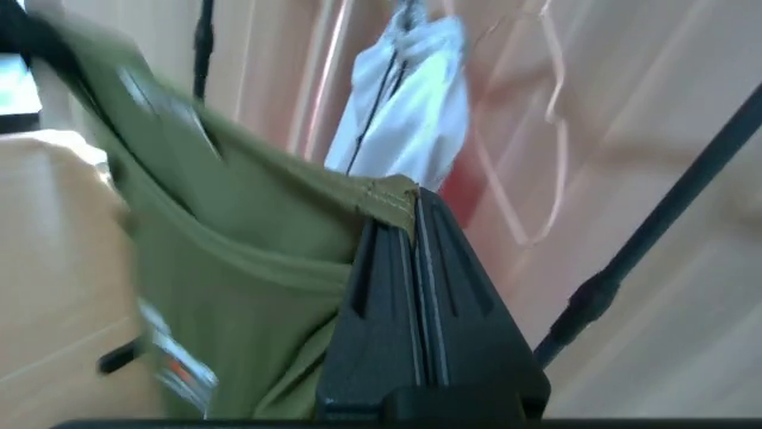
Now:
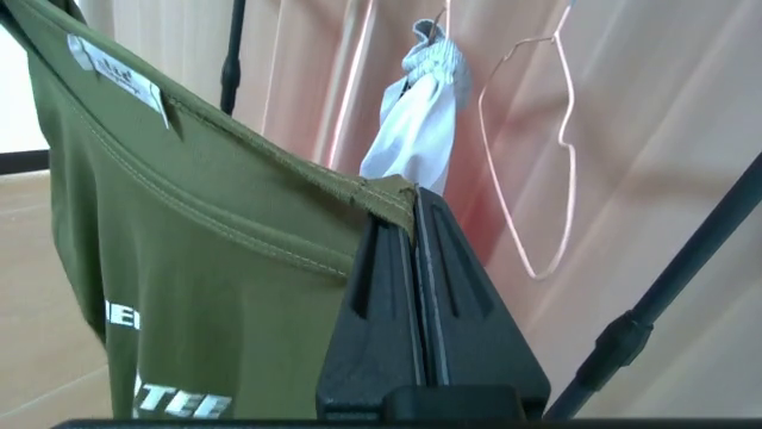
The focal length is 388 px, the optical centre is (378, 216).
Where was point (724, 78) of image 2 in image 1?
[691, 53]
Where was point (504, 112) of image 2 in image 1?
[484, 84]
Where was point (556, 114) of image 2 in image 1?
[536, 87]
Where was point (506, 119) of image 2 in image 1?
[486, 91]
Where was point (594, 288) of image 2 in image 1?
[567, 253]
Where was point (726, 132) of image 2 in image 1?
[690, 105]
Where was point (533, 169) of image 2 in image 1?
[512, 140]
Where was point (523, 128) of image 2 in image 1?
[503, 99]
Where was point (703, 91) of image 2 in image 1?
[671, 65]
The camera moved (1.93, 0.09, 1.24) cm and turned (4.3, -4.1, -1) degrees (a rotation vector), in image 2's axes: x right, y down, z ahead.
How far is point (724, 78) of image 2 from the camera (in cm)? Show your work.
In image 1: (691, 53)
Lens distortion: small
Corrected for the turn = (691, 53) rotated by (-4.3, 4.1, 1) degrees = (732, 83)
Parallax in x = 732 - 724 = 8 px, too small to triangulate
Depth ≈ 41.7 cm
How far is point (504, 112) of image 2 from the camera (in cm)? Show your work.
In image 1: (484, 84)
Lens distortion: small
Corrected for the turn = (484, 84) rotated by (-4.3, 4.1, 1) degrees = (514, 115)
Parallax in x = 514 - 504 = 10 px
Pixels from centre = 514 - 378 = 136 px
Depth = (focal length × move right - pixels from centre × move ahead) / parallax = (388 × 1.93 - 136 × 1.24) / 10 = (748.84 - 168.64) / 10 = 580.2 / 10 = 58.0 cm
